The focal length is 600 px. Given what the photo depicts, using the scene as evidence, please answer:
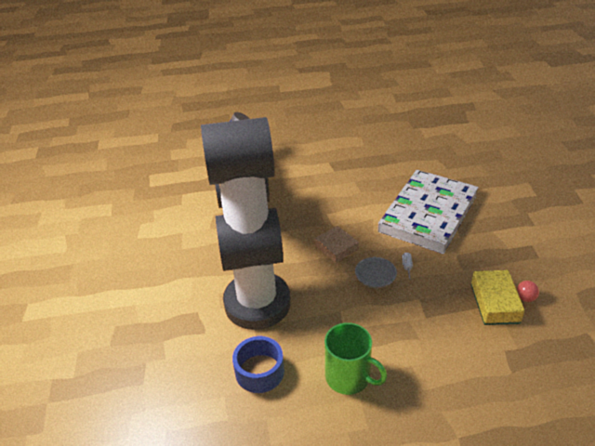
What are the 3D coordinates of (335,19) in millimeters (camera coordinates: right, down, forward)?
(149, -802, 2356)

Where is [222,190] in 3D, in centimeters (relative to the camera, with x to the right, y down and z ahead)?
(-13.1, -5.8, 104.7)

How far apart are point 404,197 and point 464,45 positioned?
3.161ft

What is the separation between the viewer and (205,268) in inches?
52.19

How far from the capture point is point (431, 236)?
1.33 meters

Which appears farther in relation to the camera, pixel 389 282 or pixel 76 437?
pixel 389 282

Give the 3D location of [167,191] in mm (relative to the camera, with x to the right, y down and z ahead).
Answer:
(-336, -81, 1547)

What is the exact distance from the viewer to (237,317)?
3.854ft

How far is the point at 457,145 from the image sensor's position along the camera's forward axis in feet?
5.43

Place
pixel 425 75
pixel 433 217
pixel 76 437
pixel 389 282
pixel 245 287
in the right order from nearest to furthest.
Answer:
pixel 76 437, pixel 245 287, pixel 389 282, pixel 433 217, pixel 425 75

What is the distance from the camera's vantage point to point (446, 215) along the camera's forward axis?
1.39 meters

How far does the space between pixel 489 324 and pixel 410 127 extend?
73.9cm

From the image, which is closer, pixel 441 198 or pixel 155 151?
pixel 441 198

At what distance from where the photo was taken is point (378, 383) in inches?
41.05

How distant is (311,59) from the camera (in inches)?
82.50

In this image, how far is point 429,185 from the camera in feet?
4.84

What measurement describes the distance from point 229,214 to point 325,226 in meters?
0.41

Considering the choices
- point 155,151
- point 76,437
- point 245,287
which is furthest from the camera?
point 155,151

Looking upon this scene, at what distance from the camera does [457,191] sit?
4.761 ft

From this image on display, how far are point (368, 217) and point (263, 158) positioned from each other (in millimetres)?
504

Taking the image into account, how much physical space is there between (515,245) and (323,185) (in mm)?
489

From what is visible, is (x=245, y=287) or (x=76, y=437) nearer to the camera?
(x=76, y=437)

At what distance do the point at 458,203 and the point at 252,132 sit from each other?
2.072 feet
